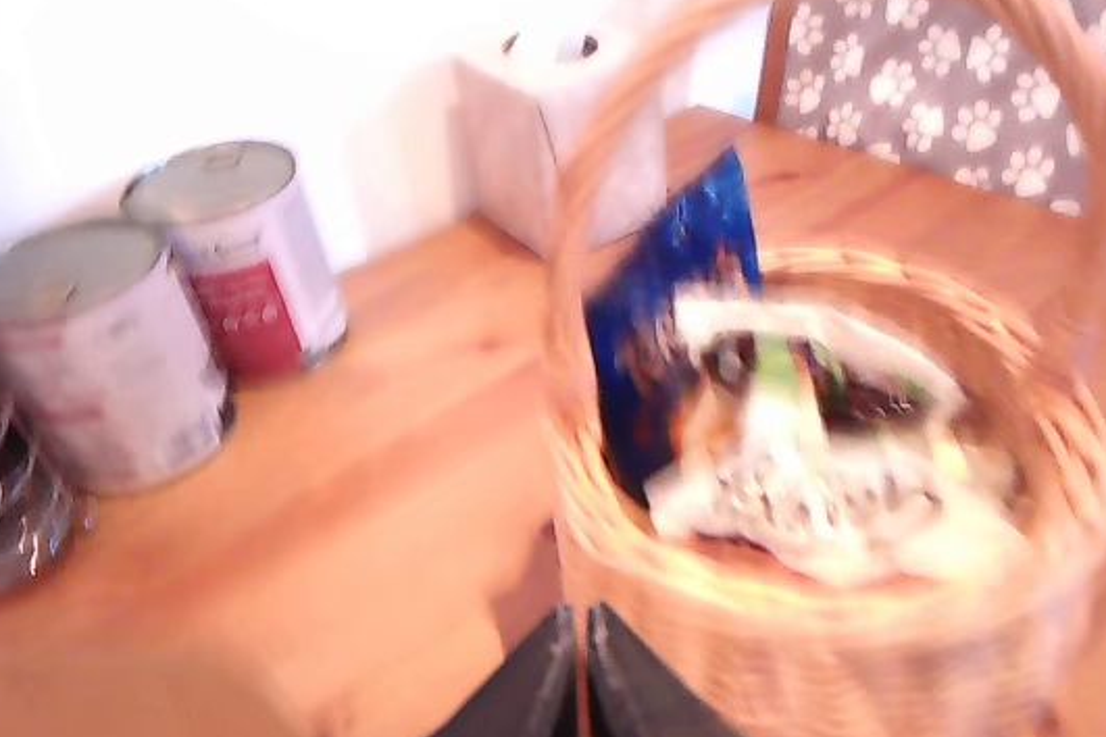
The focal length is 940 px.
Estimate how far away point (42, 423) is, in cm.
48.7
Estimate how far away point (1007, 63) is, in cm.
60.9
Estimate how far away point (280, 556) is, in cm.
46.8
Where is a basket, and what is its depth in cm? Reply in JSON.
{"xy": [882, 690], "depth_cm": 26.8}
